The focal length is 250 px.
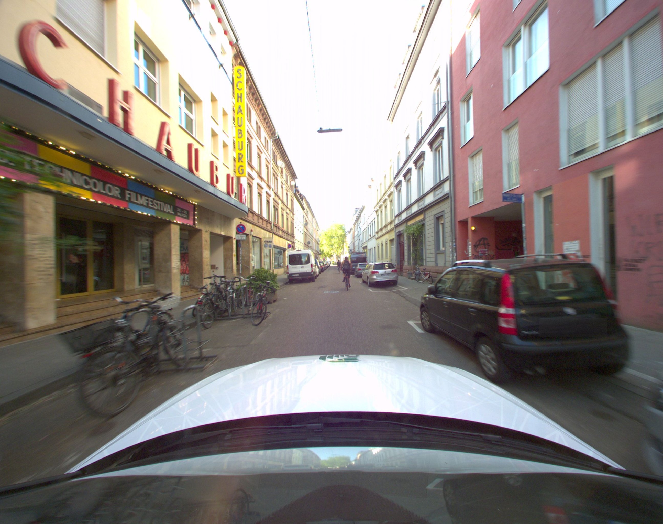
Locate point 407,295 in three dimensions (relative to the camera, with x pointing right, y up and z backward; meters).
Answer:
(3.21, -1.56, -11.21)

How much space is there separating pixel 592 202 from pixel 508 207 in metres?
3.19

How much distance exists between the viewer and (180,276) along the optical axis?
31.3 feet

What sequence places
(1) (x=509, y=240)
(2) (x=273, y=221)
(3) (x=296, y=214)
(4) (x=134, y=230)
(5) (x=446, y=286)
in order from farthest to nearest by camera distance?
(3) (x=296, y=214) → (2) (x=273, y=221) → (1) (x=509, y=240) → (4) (x=134, y=230) → (5) (x=446, y=286)

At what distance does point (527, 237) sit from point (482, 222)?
10.7 ft

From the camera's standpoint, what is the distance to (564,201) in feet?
20.3

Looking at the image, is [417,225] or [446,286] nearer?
[446,286]

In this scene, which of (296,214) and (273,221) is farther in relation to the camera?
(296,214)

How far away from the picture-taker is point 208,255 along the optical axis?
11723mm

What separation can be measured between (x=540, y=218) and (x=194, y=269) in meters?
13.0

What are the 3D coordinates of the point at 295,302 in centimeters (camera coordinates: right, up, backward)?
(-157, -158, -948)

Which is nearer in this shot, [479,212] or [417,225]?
[479,212]

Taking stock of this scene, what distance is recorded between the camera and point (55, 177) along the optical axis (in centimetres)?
219

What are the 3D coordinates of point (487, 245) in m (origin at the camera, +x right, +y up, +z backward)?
(6.38, 0.64, -10.45)

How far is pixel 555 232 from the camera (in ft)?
21.3

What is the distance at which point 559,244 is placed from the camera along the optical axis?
638 centimetres

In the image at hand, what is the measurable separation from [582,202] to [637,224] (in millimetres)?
1213

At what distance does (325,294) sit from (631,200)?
932 centimetres

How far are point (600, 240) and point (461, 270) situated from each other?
4.26 meters

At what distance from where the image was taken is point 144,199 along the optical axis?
25.6 ft

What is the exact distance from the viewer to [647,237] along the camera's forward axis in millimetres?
4596

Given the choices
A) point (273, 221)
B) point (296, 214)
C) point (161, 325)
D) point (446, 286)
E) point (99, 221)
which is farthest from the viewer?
point (296, 214)

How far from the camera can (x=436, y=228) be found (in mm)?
14145
